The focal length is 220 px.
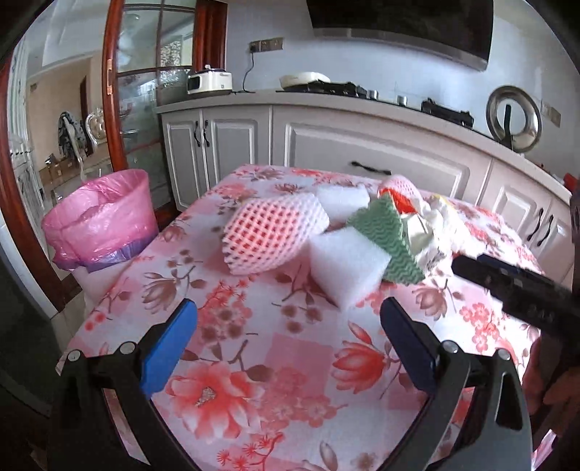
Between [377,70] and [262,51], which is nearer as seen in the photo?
[377,70]

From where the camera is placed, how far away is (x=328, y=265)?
21.0cm

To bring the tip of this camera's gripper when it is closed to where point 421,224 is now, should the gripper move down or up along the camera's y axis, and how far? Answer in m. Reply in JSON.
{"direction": "up", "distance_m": 0.053}

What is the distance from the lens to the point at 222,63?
3.830ft

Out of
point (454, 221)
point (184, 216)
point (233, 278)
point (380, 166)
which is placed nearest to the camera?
point (233, 278)

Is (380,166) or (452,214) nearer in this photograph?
(452,214)

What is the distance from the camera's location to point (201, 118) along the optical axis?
0.847 metres

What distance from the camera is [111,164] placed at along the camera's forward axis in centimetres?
92.5

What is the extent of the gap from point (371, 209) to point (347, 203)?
0.073 metres

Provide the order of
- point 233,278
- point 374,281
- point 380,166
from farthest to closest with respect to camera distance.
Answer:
point 380,166, point 233,278, point 374,281

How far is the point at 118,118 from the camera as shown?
83.1 centimetres

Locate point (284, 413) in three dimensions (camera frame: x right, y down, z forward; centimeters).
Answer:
(-0.4, 13.6, 13.4)

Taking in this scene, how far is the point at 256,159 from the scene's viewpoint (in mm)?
837

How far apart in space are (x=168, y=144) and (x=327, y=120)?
929 mm

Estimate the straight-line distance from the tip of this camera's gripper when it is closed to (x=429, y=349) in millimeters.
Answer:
85

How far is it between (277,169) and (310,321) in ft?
1.418

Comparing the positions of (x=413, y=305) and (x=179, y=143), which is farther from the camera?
(x=179, y=143)

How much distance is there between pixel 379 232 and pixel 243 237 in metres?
0.148

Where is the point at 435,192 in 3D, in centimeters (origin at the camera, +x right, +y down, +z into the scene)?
(44.1, -13.9, 56.3)

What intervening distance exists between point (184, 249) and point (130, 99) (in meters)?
1.282

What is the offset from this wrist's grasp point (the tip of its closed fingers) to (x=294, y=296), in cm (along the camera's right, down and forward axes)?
(0.6, 2.6, 10.2)

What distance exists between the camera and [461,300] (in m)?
0.218

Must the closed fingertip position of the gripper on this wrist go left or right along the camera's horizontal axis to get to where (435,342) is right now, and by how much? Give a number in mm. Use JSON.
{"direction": "right", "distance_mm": 57}

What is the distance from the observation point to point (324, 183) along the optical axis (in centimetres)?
48.3

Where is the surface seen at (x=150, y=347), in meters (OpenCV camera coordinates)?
(-0.053, 0.041, 0.066)

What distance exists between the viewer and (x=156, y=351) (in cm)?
6.5

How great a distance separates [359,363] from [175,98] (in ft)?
5.455
